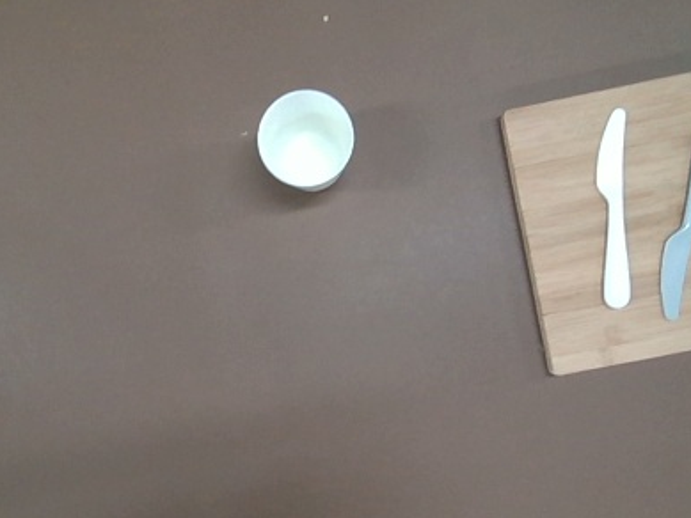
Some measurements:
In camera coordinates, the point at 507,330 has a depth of 0.618m.
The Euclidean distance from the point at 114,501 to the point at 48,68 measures 0.407m.
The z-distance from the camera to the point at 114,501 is 0.617m.
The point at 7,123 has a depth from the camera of 0.647m.
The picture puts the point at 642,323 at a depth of 0.603m.
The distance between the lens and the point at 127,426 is 0.622m.
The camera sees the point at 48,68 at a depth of 0.650m.
